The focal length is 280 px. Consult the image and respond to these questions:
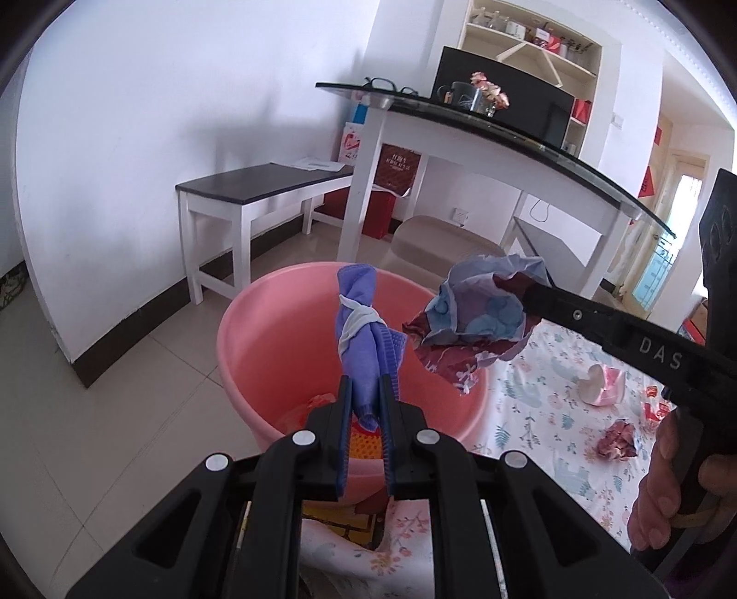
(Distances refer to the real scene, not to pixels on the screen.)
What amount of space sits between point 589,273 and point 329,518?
711 millimetres

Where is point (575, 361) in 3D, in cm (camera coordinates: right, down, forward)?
(30.3, 7.1, 32.9)

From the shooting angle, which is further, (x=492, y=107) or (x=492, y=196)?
(x=492, y=196)

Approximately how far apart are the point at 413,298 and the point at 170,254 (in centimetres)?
86.0

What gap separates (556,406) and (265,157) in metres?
1.260

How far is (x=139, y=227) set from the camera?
23.75 inches

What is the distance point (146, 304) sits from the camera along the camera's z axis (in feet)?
2.359

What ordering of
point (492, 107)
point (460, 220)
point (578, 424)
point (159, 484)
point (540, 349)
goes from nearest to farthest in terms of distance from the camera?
1. point (578, 424)
2. point (540, 349)
3. point (159, 484)
4. point (492, 107)
5. point (460, 220)

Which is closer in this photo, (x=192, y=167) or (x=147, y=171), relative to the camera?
(x=147, y=171)

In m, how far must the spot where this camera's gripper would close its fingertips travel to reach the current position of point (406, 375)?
0.204

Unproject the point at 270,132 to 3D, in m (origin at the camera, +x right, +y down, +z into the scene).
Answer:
(-0.404, -0.754, 0.966)

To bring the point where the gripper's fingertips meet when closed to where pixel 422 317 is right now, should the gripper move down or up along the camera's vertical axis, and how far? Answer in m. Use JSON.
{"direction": "up", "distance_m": 0.031}

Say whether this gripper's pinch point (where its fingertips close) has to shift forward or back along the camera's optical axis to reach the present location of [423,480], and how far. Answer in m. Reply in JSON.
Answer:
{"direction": "back", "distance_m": 0.065}

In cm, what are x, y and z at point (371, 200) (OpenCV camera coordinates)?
(2.8, -67.3, 161.0)

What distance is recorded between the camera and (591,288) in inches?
20.66

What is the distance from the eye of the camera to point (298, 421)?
369 millimetres

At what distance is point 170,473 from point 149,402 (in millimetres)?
224

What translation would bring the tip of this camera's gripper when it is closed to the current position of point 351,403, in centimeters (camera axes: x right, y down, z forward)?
(-0.6, 0.2, -1.9)

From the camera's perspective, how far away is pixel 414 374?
315 millimetres

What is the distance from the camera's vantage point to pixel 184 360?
731mm

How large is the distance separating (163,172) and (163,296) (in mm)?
414

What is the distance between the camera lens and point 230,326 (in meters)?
0.203

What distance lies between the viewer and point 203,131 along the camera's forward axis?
661mm

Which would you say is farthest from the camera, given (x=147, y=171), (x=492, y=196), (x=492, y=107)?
(x=492, y=196)

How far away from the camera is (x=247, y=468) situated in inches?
2.78

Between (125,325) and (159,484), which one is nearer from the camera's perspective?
(159,484)

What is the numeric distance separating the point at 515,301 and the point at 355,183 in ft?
1.766
